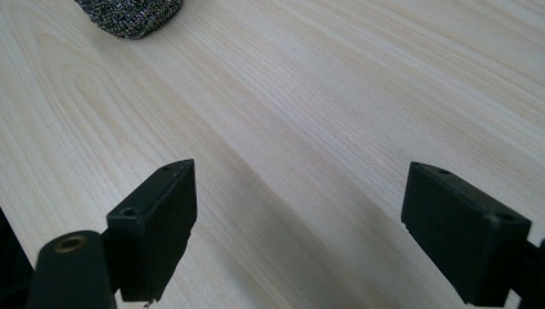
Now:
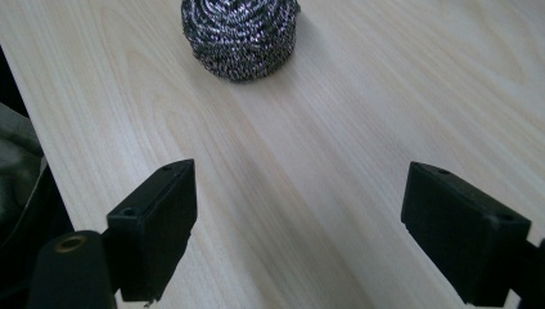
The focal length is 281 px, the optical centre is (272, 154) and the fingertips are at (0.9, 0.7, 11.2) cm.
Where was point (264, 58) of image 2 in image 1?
[145, 2]
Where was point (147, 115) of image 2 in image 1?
[58, 83]
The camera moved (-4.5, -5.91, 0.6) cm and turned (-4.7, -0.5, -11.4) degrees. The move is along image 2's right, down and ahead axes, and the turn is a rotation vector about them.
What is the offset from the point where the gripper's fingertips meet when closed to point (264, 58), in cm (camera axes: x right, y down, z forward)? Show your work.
Same point in image 1: (145, 2)
Lens distortion: small
Corrected for the turn = (145, 2) rotated by (4.7, 0.5, 11.4) degrees = (178, -52)
Disparity in y = -52 - 58 = -110 px
Pixels from centre = -52 - 154 = -206 px
Depth = (focal length × move down - pixels from centre × move ahead) / disparity = (281 × (-5.91) - (-206) × 0.6) / (-110) = (-1660.71 - (-123.6)) / (-110) = -1537.11 / (-110) = 14.0 cm
Right of the camera = (x - centre x) × depth / focal length = (264 - 272) × 14.0 / 281 = -0.4 cm
Down from the camera = (y - centre y) × depth / focal length = (58 - 154) × 14.0 / 281 = -4.8 cm
From the fingertips = (right, down, depth) - fingertips = (-0.4, -4.8, 14.0) - (0.9, 0.7, 11.2) = (-1.3, -5.5, 2.8) cm
Is that point where the fingertips would close? no
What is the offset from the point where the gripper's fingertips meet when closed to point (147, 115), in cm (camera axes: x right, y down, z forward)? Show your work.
Same point in image 1: (58, 83)
Lens distortion: small
Corrected for the turn = (58, 83) rotated by (4.7, 0.5, 11.4) degrees = (76, 16)
Disparity in y = 16 - 115 = -99 px
Pixels from centre = 16 - 154 = -138 px
Depth = (focal length × move down - pixels from centre × move ahead) / disparity = (281 × (-5.91) - (-138) × 0.6) / (-99) = (-1660.71 - (-82.8)) / (-99) = -1577.91 / (-99) = 15.9 cm
Right of the camera = (x - centre x) × depth / focal length = (147 - 272) × 15.9 / 281 = -7.1 cm
Down from the camera = (y - centre y) × depth / focal length = (115 - 154) × 15.9 / 281 = -2.2 cm
From the fingertips = (right, down, depth) - fingertips = (-7.1, -2.2, 15.9) - (0.9, 0.7, 11.2) = (-8.0, -2.9, 4.7) cm
Is that point where the fingertips would close? no
